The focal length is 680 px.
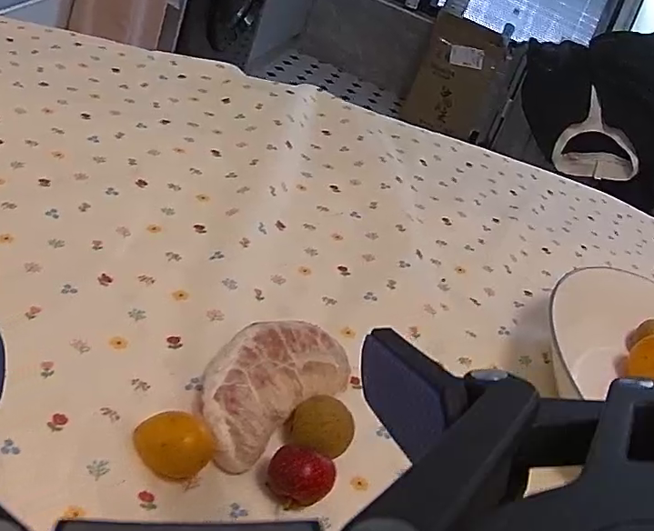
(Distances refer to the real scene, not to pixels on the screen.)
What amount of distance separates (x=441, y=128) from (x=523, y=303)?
2.230 m

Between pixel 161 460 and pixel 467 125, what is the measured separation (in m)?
2.440

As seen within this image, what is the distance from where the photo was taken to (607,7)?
2558 millimetres

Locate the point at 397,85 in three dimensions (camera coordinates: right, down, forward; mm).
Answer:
(316, -749, 2807)

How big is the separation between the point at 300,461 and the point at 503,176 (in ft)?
1.337

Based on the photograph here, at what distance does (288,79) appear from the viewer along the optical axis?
254.7cm

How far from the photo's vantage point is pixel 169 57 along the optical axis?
0.536 metres

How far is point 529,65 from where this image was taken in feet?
4.192

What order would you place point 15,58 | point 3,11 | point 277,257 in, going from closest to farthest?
point 277,257
point 15,58
point 3,11

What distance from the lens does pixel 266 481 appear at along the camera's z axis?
25.3 cm

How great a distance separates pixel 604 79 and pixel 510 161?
0.754 metres

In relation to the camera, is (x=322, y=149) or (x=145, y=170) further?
(x=322, y=149)

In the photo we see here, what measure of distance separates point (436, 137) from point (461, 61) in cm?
200.4

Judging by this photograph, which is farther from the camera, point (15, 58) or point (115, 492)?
point (15, 58)

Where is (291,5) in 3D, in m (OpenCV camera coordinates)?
(-0.116, -1.002, 2.488)

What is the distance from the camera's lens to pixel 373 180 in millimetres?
475

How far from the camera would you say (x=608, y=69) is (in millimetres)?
1226

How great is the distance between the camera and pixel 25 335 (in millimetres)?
257

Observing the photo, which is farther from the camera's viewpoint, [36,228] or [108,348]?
[36,228]

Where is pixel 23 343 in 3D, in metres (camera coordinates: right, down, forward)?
(-0.121, 0.034, 0.253)

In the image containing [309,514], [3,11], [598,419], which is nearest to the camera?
[598,419]

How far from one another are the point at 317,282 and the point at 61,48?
0.944 ft

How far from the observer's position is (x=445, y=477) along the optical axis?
0.254ft
